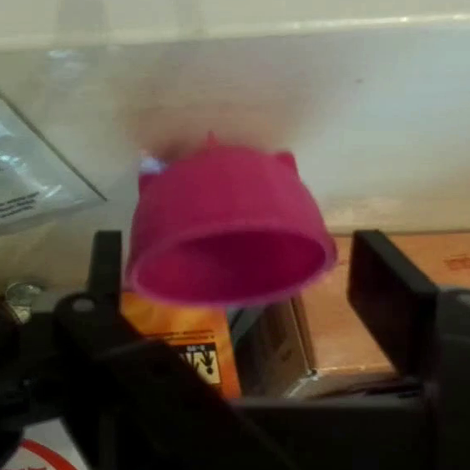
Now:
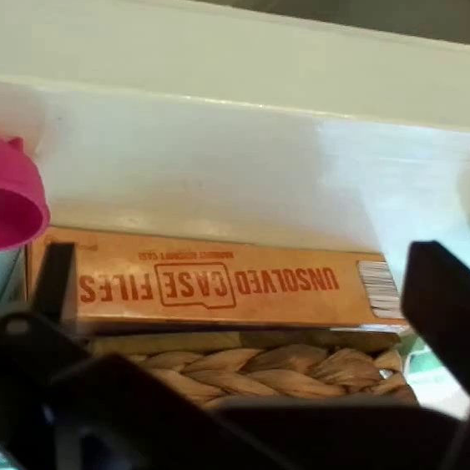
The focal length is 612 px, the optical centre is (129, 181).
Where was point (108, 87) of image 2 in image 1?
[447, 12]
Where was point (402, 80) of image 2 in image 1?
out of view
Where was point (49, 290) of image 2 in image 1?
on the gripper
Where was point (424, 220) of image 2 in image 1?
out of view
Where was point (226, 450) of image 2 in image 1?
on the gripper
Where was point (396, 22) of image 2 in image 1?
out of view
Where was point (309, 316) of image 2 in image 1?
out of view
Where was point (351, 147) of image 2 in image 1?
out of view
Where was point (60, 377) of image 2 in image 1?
on the gripper
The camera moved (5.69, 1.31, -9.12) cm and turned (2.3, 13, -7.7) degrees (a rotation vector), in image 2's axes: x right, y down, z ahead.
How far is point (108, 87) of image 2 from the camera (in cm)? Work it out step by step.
Match in image 1: (447, 12)
Lens distortion: small
Corrected for the turn = (447, 12) rotated by (-2.3, -13, 7.7) degrees = (301, 83)
Shift in x = 301 - 108 = 193 px
Pixels from centre = 301 - 129 = 172 px
Depth = (focal length * move right - pixels from centre * move ahead) / shift = (612 * 5.69 - 172 * (-9.12)) / 193 = (3482.28 - (-1568.64)) / 193 = 5050.92 / 193 = 26.2 cm
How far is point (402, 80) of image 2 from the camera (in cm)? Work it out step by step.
Match in image 1: out of view, so can't triangulate
Depth ≈ 32.0 cm
